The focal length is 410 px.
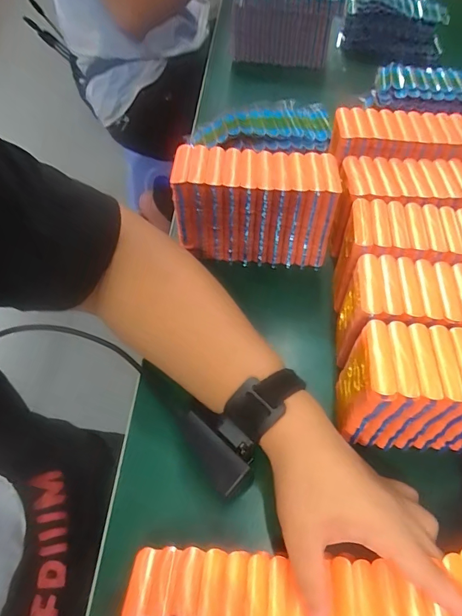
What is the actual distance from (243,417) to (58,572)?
24.5cm

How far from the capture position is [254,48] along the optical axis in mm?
763

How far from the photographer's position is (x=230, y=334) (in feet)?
1.098

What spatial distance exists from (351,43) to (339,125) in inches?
17.77

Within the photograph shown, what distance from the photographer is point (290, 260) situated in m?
0.461

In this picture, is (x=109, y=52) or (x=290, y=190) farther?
(x=109, y=52)

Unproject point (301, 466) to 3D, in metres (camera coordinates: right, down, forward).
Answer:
(0.048, 0.107, 0.263)

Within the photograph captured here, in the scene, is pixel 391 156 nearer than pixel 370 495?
No

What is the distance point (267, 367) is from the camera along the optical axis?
32.3 centimetres

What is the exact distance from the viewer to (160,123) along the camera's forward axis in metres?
0.979

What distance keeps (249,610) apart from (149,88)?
0.946 metres

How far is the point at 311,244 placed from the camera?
1.451ft

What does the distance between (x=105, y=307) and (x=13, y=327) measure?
0.080m

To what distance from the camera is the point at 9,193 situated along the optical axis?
0.996ft

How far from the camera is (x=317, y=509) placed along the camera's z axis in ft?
0.810

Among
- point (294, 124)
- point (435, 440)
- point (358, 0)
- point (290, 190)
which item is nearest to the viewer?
point (435, 440)

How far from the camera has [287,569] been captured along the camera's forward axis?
260 mm

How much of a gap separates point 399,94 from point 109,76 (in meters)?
0.603

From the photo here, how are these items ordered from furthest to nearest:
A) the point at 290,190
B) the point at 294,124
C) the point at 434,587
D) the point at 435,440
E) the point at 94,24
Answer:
the point at 94,24, the point at 294,124, the point at 290,190, the point at 435,440, the point at 434,587

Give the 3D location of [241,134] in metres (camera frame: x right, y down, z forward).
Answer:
(0.016, -0.201, 0.528)

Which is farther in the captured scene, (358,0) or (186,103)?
(186,103)

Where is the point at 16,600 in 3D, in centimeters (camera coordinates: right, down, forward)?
(-18.8, 25.8, 34.7)

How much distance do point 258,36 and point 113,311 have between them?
588mm
